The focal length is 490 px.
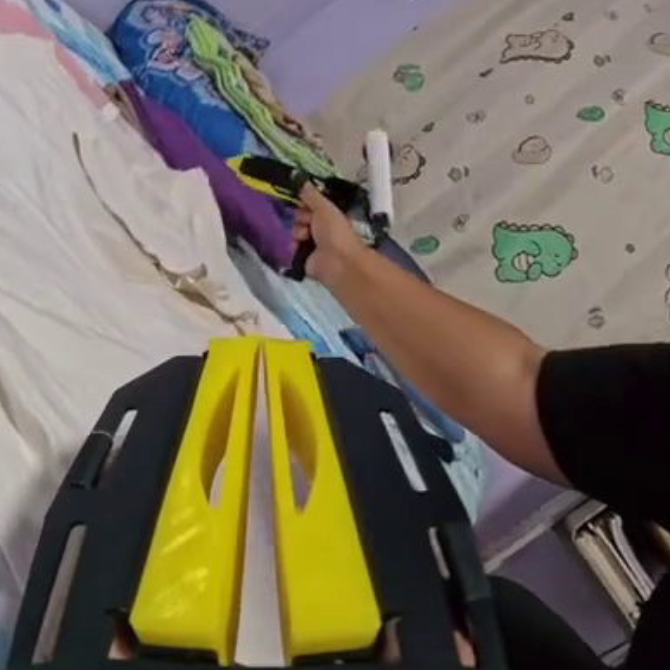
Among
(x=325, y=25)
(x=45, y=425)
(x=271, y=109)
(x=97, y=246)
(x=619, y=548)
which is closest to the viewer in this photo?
(x=45, y=425)

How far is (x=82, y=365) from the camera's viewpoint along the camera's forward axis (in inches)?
10.42

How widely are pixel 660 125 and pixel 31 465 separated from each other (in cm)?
200.2

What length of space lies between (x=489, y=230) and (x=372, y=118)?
0.636m

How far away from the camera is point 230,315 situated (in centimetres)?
51.9

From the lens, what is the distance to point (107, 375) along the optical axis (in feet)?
0.924

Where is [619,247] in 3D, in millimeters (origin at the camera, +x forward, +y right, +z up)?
(1481, 956, 287)

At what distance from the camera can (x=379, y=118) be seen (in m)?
1.769

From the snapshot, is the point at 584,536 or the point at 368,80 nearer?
the point at 584,536

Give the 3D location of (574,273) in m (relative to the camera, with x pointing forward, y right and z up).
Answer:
(1.517, 0.796, 0.200)

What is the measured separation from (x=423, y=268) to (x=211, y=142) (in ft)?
2.598

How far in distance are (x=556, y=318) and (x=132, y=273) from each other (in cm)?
144.1

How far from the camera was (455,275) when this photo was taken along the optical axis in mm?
1596

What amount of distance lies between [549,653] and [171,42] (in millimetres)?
1802

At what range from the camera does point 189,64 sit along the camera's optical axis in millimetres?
1364

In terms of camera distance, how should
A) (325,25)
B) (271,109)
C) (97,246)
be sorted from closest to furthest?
(97,246) → (271,109) → (325,25)

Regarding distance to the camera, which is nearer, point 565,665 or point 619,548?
point 565,665

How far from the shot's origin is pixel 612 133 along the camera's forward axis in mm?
1499

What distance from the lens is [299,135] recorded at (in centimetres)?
146.2

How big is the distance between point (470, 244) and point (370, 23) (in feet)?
3.647

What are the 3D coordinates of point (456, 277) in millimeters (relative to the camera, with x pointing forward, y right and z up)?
(1594, 407, 190)

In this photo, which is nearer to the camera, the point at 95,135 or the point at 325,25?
the point at 95,135

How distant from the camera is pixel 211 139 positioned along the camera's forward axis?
126.2cm
